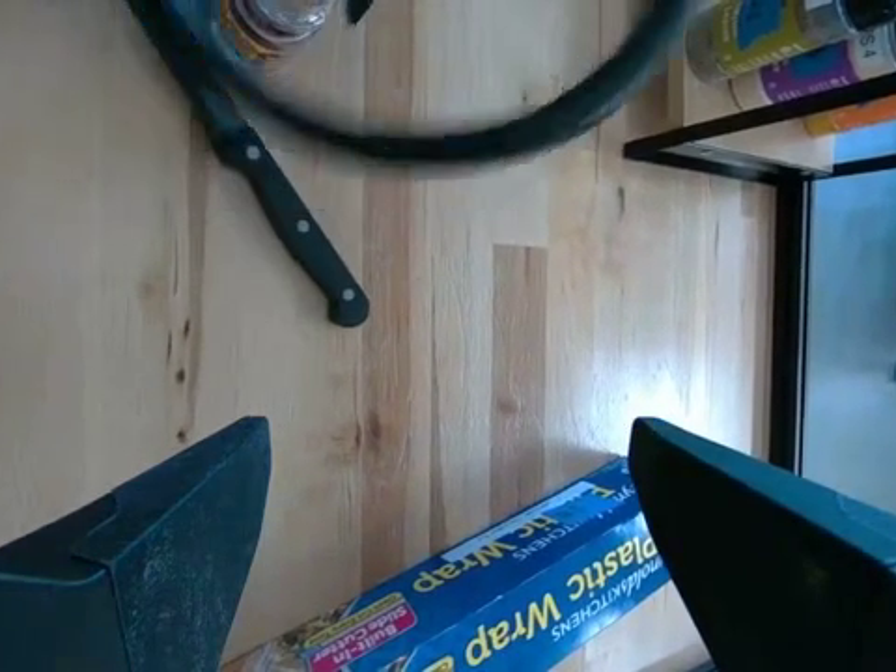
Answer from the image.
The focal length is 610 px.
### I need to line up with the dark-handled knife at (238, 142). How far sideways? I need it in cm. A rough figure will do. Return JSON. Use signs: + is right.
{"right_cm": -8}

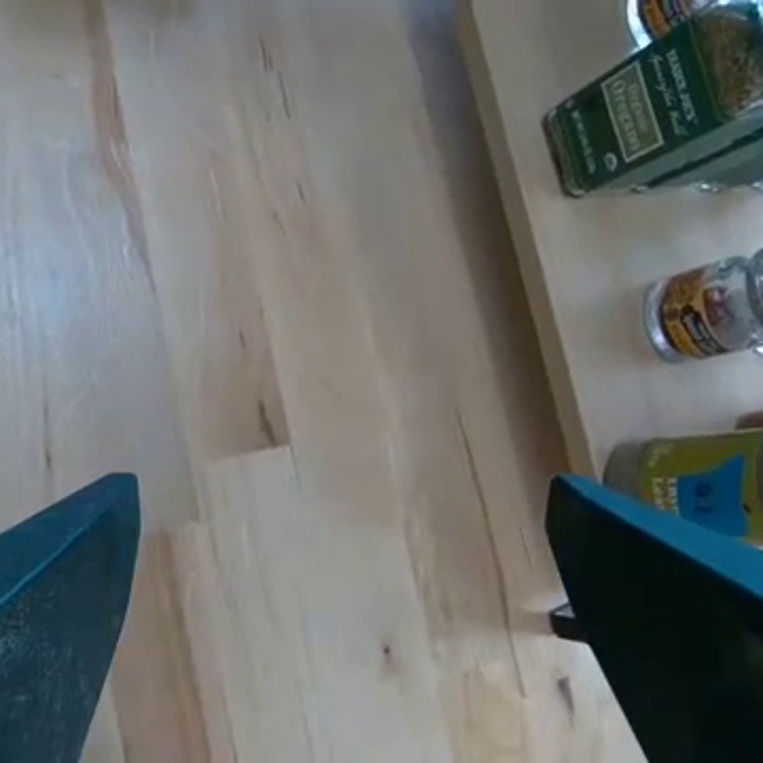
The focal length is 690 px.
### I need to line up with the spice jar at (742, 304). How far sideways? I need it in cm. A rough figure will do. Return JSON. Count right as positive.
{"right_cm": 18}

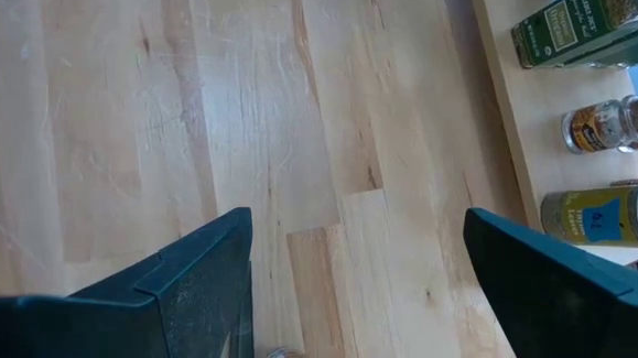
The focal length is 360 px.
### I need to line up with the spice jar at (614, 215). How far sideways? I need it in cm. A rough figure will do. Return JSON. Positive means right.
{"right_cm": 19}

